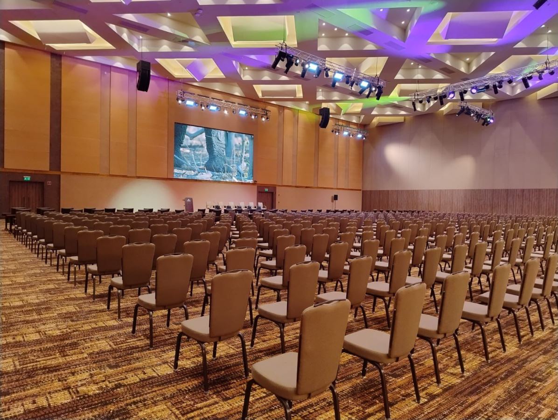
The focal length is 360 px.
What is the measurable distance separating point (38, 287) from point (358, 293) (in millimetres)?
4820

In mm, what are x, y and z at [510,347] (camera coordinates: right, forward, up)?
(2336, 3670, -1388)

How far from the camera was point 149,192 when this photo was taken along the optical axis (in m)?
18.6

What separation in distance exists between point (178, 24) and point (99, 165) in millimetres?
7725

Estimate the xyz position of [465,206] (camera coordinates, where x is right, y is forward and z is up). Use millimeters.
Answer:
(11361, 22141, 242)

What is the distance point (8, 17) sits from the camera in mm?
11930

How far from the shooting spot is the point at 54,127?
634 inches

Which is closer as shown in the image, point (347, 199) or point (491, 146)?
point (491, 146)

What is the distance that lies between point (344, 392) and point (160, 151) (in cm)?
1786

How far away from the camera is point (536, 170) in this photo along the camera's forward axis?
63.4 ft

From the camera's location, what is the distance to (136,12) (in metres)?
11.1

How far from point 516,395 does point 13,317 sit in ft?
16.5

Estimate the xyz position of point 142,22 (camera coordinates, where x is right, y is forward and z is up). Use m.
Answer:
(-4.59, 12.16, 6.29)

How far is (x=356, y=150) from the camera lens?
28.0m

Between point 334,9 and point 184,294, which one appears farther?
point 334,9

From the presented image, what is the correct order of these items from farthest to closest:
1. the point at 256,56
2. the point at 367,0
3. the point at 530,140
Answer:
the point at 530,140
the point at 256,56
the point at 367,0

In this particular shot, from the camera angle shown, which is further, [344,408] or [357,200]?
[357,200]

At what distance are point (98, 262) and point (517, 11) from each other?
13818 millimetres

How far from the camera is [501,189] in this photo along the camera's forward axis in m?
20.6

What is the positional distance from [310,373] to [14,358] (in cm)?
273

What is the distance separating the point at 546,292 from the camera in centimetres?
423

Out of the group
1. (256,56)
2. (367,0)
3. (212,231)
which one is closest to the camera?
(212,231)

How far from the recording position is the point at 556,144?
18.6 meters
